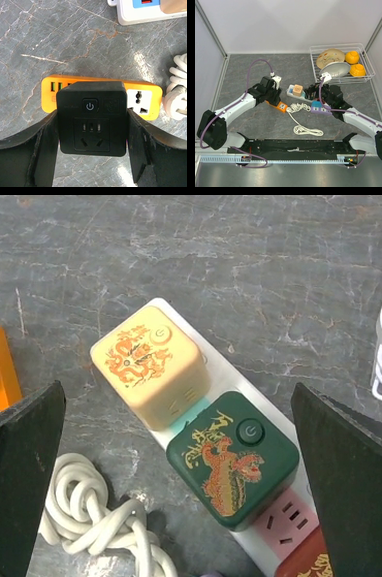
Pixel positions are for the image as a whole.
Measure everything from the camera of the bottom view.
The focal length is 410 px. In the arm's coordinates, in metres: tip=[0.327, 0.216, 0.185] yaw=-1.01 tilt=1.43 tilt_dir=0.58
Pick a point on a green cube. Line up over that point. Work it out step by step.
Green cube: at (232, 459)
Going straight down, the gripper lands at: (205, 456)
Error right in the image: about 0.014 m
Error up in the image: about -0.002 m
Image right, in the arm's axes = (cos(yaw), sin(yaw)) = (cos(-1.01), sin(-1.01)) = (0.532, -0.847)
Image up, in the arm's axes = (-sin(yaw), cos(yaw)) = (0.847, 0.532)
Move = error right * image right + error up * image up = 0.014 * (0.532, -0.847) + (-0.002) * (0.847, 0.532) = (0.006, -0.013) m
New position = tip + move = (0.327, 0.216) + (0.006, -0.013) = (0.333, 0.203) m
Distance to move = sqrt(0.006^2 + (-0.013)^2) = 0.014 m
Lined up already (within 0.02 m)? 0.014 < 0.02, so yes
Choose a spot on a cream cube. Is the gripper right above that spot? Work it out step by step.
Cream cube: at (148, 363)
Going straight down, the gripper lands at: (205, 456)
Error right in the image: about -0.034 m
Error up in the image: about 0.059 m
Image right, in the arm's axes = (cos(yaw), sin(yaw)) = (cos(-1.01), sin(-1.01)) = (0.532, -0.847)
Image up, in the arm's axes = (-sin(yaw), cos(yaw)) = (0.847, 0.532)
Move = error right * image right + error up * image up = -0.034 * (0.532, -0.847) + 0.059 * (0.847, 0.532) = (0.032, 0.060) m
New position = tip + move = (0.327, 0.216) + (0.032, 0.060) = (0.359, 0.276) m
Distance to move = sqrt(0.032^2 + 0.060^2) = 0.068 m
Lined up (within 0.02 m)? 0.068 >= 0.02, so no
